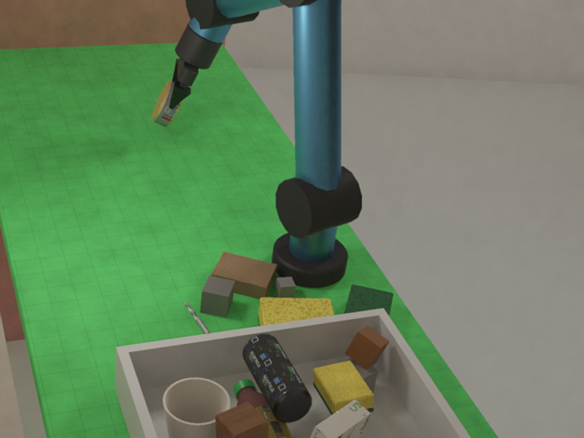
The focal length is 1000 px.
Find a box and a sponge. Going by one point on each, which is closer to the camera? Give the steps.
Box: pixel (246, 274), depth ≈ 158.8 cm
Sponge: pixel (342, 387), depth ≈ 131.8 cm
Comparison: 131.8 < 158.8
Closer to the camera: sponge
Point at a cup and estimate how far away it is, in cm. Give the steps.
Position in the image: (194, 407)
Opposite edges: (163, 407), (228, 407)
Apparent size = 228 - 163 = 65 px
Physical size ≈ 8.3 cm
Distance = focal length × physical size / apparent size = 1000 × 8.3 / 65 = 127.7 cm
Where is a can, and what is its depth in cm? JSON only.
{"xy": [163, 107], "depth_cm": 186.9}
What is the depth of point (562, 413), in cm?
270.7
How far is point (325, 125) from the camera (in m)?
1.515
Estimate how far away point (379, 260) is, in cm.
321.2
